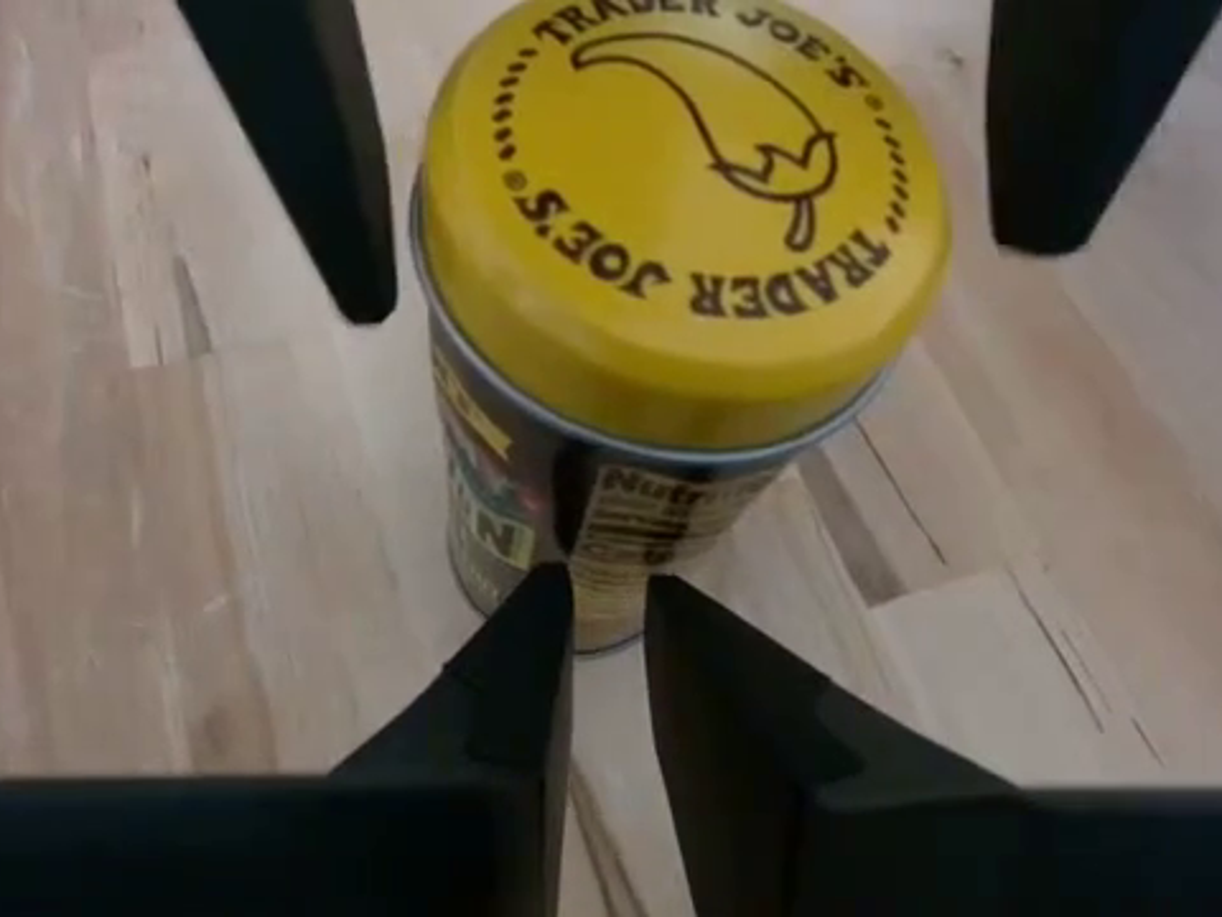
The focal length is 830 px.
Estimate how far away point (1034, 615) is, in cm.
17.1
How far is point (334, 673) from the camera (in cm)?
15.8
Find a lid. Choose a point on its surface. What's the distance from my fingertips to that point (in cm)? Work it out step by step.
Where the fingertips would meet: pixel (613, 605), depth ≈ 10.9 cm
Lid: pixel (686, 215), depth ≈ 6.7 cm
Forward = object depth - fingertip depth = 6.7 - 10.9 = -4.2 cm
Right of the fingertips ≈ 0.2 cm
Down from the fingertips ≈ -3.9 cm
Straight-line distance = √(forward² + right² + down²) = √((-4.2)² + 0.2² + (-3.9)²) = 5.7 cm
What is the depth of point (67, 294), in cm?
18.8
